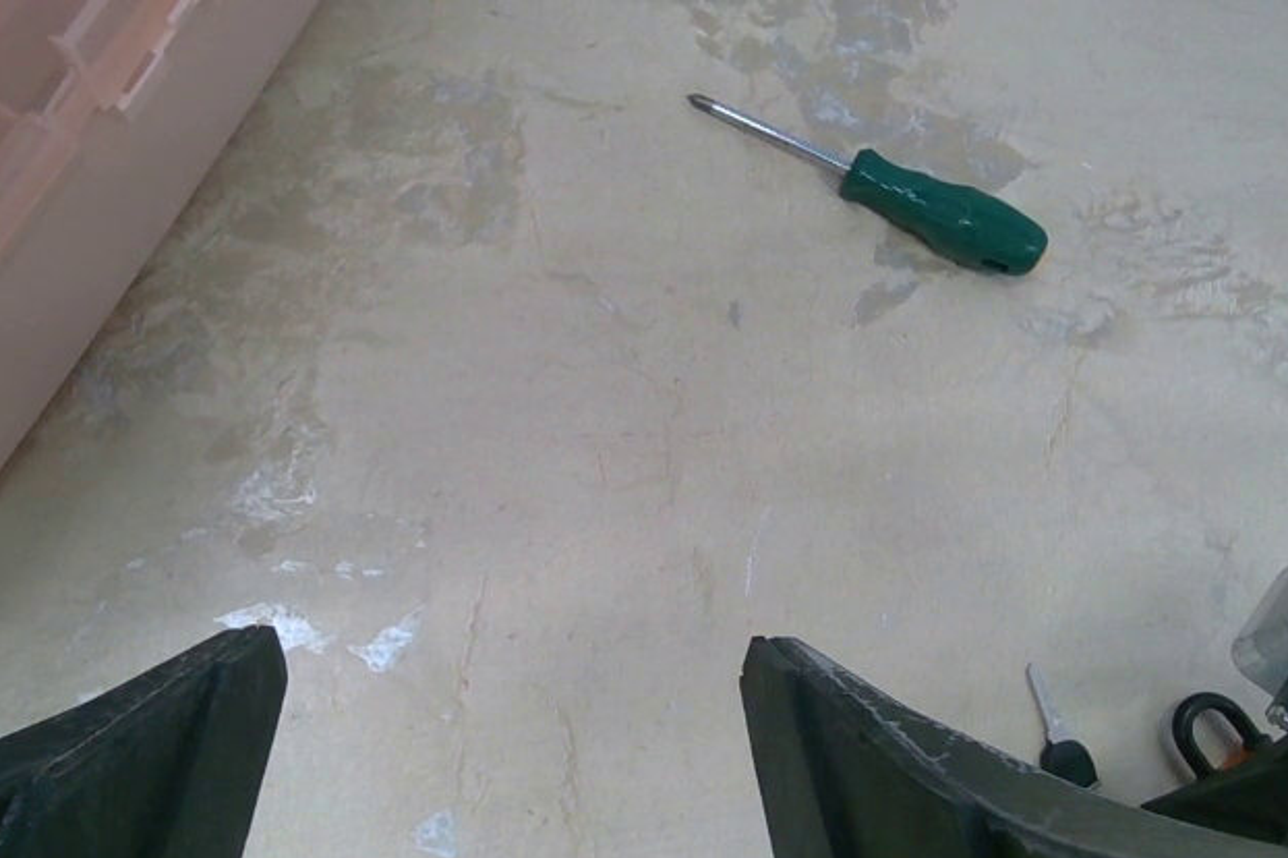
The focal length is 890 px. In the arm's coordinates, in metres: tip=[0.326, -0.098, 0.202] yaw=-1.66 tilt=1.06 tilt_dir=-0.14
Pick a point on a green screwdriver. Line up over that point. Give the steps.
Green screwdriver: at (968, 226)
Spot straight below the gripper: (485, 680)
Offset right in the image ≈ 0.194 m
Offset up in the image ≈ 0.183 m
Image right, in the arm's axes = (cos(yaw), sin(yaw)) = (cos(-1.66), sin(-1.66)) = (-0.089, -0.996)
Image up, in the arm's axes = (-sin(yaw), cos(yaw)) = (0.996, -0.089)
Move = offset right × image right + offset up × image up = 0.194 × (-0.089, -0.996) + 0.183 × (0.996, -0.089) = (0.165, -0.210) m
Goal = tip + move = (0.326, -0.098) + (0.165, -0.210) = (0.491, -0.308) m
Distance to move = √(0.165² + (-0.210)²) = 0.267 m
Already lined up (within 0.02 m)? 0.267 ≥ 0.02, so no
